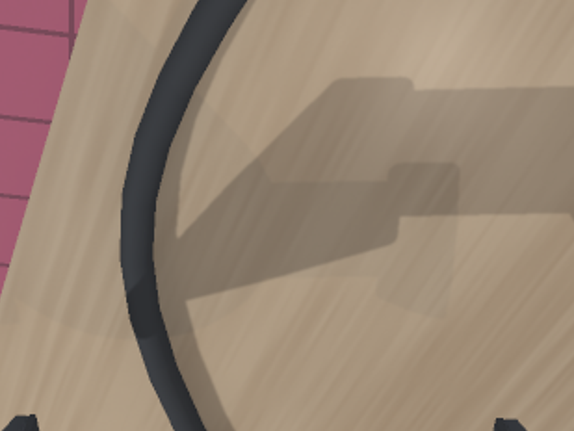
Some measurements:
what depth is the spot at pixel x=218, y=138 at
Reply in plain English. It's 14.1 centimetres away.
what depth is the spot at pixel x=528, y=370 at
Reply in plain English. It's 18.3 centimetres away.
what depth is the spot at pixel x=266, y=249 at
Reply in plain English. It's 15.8 centimetres away.
what depth is the spot at pixel x=262, y=387 at
Reply in plain English. It's 18.3 centimetres away.
what depth is the spot at pixel x=110, y=106 at
Reply in plain English. It's 13.6 centimetres away.
